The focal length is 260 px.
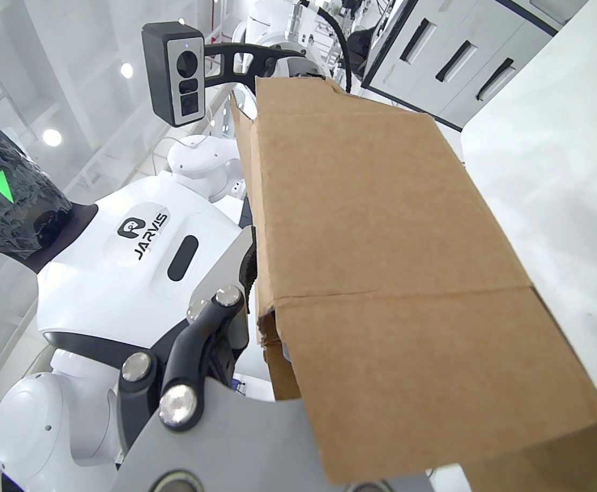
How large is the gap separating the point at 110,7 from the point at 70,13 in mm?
736

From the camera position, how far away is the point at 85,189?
4091 mm

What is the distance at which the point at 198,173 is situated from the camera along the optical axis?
0.460 meters

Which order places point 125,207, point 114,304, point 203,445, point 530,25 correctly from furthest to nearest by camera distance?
point 530,25
point 125,207
point 114,304
point 203,445

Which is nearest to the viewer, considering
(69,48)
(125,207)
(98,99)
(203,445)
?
(203,445)

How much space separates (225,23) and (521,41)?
24.141 ft

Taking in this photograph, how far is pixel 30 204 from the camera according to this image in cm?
31.8

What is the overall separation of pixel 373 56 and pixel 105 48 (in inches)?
191.36

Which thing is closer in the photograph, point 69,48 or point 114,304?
point 114,304

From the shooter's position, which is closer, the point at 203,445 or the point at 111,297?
the point at 203,445

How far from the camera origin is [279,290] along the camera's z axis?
61 mm

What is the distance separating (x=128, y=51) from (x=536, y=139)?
5.728 meters

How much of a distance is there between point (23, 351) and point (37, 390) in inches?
199.00

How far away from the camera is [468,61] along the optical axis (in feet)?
2.268

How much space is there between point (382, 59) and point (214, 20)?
7.048 meters

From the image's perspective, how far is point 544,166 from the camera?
14.99 inches

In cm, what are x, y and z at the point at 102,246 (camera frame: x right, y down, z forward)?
(-24.6, 0.2, 30.0)

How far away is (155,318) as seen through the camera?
30.0 cm

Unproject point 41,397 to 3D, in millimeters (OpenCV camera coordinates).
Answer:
(-300, 179, 267)

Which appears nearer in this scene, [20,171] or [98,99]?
[20,171]

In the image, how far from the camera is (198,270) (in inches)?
13.56

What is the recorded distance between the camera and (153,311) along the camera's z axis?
300mm

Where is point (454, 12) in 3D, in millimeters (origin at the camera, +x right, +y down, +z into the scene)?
(397, -590, 599)
